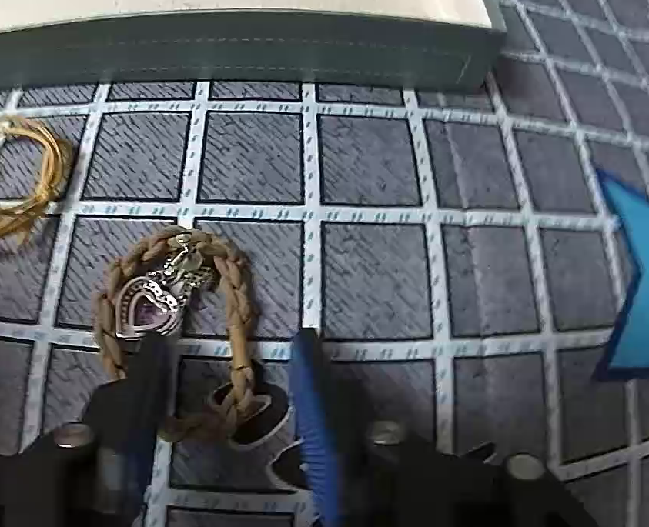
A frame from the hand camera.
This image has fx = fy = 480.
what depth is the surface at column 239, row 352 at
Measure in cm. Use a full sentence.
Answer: The photo places the surface at column 239, row 352 at a depth of 12.5 centimeters.
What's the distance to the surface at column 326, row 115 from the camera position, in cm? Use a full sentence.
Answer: The surface at column 326, row 115 is at a depth of 16.3 centimeters.
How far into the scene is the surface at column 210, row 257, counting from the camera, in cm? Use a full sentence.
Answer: The scene depth at the surface at column 210, row 257 is 13.6 centimeters.
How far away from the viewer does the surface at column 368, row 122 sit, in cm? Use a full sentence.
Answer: From the lens, the surface at column 368, row 122 is about 16.4 centimeters away.
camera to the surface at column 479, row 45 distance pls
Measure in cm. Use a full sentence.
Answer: The surface at column 479, row 45 sits 15.1 centimeters from the camera.
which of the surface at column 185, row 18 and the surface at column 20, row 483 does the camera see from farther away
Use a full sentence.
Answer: Of the surface at column 185, row 18 and the surface at column 20, row 483, the one farther from the camera is the surface at column 185, row 18.
